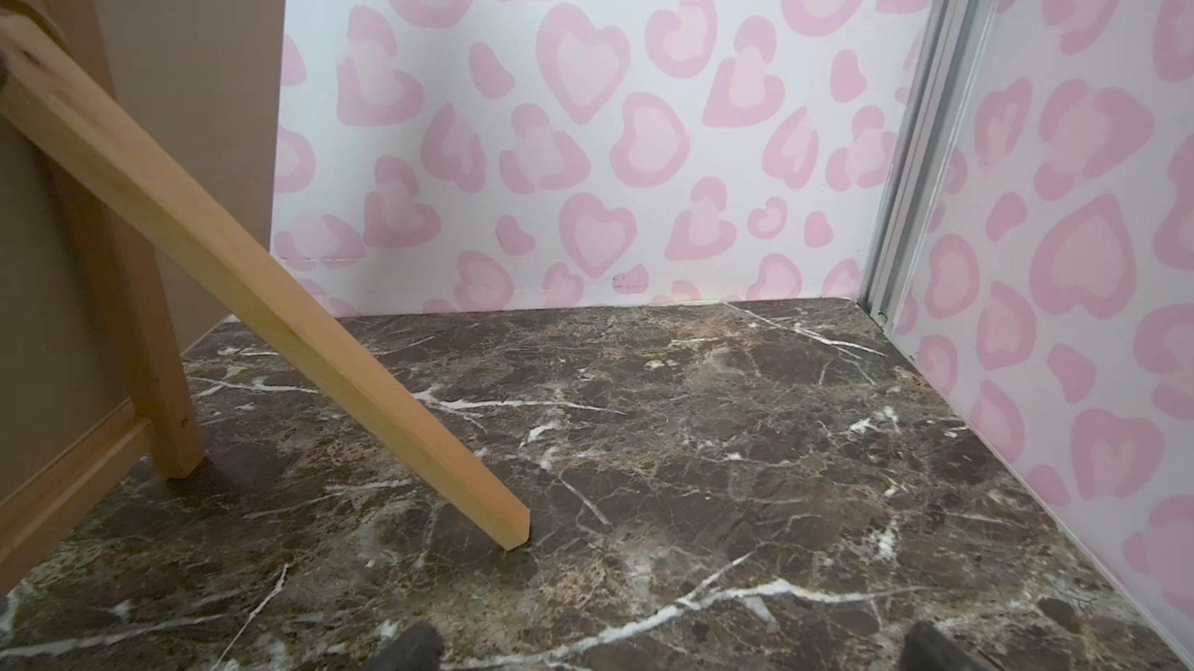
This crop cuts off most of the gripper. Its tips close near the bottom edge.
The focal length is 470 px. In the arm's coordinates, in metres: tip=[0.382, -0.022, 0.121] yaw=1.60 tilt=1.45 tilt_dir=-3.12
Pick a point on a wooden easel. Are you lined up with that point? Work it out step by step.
Wooden easel: at (115, 171)
Spot straight below the gripper: below the image
Error right in the image ≈ -0.156 m
Error up in the image ≈ 0.089 m
Image right, in the arm's axes = (cos(yaw), sin(yaw)) = (cos(1.60), sin(1.60)) = (-0.029, 1.000)
Image up, in the arm's axes = (-sin(yaw), cos(yaw)) = (-1.000, -0.029)
Move = error right · image right + error up · image up = -0.156 · (-0.029, 1.000) + 0.089 · (-1.000, -0.029) = (-0.084, -0.159) m
Goal = tip + move = (0.382, -0.022) + (-0.084, -0.159) = (0.298, -0.181) m
Length of the move = √((-0.084)² + (-0.159)²) = 0.180 m
Lined up (within 0.02 m)? 0.180 ≥ 0.02, so no
